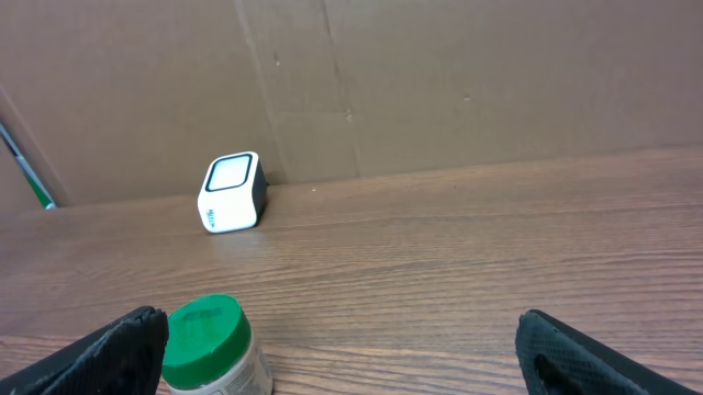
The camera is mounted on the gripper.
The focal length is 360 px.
Q: Which is farther out, pixel <624, 226> or pixel <606, 319>?
A. pixel <624, 226>
B. pixel <606, 319>
A: A
Q: From where this photo was taken, how far away is pixel <134, 188>?
A. 83 centimeters
B. 57 centimeters
A: A
Q: Tell me how far into the scene pixel <690, 284> sits, measured from the camera.
A. 31 centimeters
B. 16 centimeters
C. 58 centimeters
D. 9 centimeters
A: A
